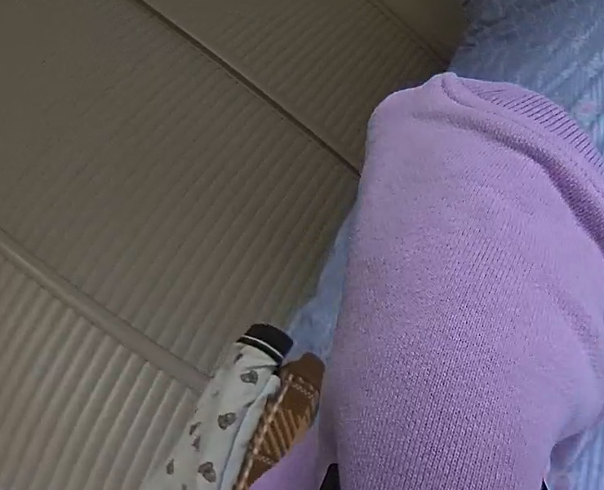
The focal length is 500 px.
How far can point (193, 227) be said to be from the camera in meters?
1.420

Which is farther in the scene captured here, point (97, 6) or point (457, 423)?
point (97, 6)

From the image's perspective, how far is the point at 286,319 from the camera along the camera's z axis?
1457mm

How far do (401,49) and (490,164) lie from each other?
2215 millimetres

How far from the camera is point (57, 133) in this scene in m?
1.317

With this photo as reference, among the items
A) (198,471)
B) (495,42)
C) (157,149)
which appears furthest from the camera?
(157,149)

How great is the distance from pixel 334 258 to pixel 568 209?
75.7 centimetres

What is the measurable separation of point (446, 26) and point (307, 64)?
757 mm

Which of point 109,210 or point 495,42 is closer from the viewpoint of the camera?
point 495,42

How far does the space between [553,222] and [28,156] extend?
4.733ft

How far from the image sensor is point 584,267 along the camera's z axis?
0.350 feet

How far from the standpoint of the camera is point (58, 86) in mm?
1362

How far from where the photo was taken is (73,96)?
1375 millimetres

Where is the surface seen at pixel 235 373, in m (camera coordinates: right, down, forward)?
(-0.075, 0.134, 0.531)

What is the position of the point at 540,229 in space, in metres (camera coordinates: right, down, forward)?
(0.055, -0.005, 0.108)

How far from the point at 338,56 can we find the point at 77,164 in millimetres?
1082

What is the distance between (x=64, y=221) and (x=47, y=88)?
44.3 centimetres

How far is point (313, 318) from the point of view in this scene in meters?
0.750

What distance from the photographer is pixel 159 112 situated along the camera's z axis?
1.489 meters

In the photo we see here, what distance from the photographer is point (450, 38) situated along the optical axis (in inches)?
84.56

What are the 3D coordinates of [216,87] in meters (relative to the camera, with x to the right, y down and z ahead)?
(-0.302, -0.526, 1.616)

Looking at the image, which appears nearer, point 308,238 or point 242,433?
point 242,433

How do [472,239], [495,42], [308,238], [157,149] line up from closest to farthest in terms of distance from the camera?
[472,239] → [495,42] → [157,149] → [308,238]
